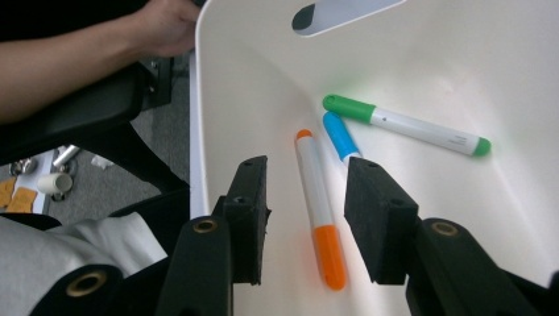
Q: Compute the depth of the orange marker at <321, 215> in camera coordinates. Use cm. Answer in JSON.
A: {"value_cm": 22.4}
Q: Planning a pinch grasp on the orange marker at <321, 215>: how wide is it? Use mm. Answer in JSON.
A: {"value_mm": 17}
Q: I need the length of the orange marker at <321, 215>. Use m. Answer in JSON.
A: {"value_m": 0.131}
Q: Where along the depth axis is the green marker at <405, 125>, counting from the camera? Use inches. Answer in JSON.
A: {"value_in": 9.2}
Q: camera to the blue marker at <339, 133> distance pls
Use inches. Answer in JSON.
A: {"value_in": 9.7}
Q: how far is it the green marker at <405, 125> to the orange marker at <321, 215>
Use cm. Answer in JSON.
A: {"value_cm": 10.1}
